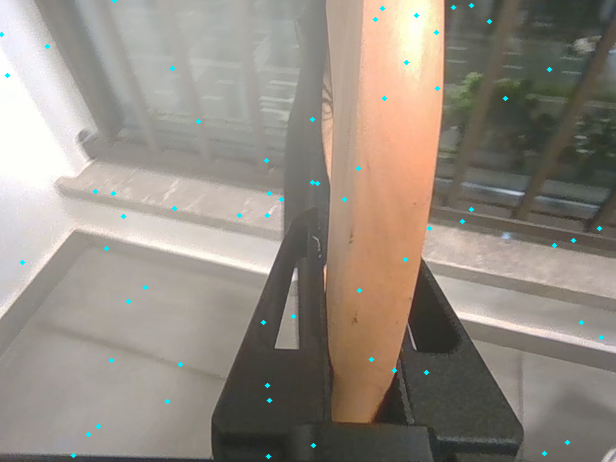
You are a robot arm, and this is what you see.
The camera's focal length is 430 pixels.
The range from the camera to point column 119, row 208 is 1017 mm.
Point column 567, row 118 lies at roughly 672 mm from the camera.
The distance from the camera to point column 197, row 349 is 1040 mm.
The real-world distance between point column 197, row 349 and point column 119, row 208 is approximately 382 mm.
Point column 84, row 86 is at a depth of 926 mm.
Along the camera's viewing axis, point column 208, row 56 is 787 mm out.
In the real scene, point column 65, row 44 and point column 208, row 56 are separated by 313 mm, point to point.
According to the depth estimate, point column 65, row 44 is 857 mm from the camera.
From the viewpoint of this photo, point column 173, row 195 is 978 mm away.
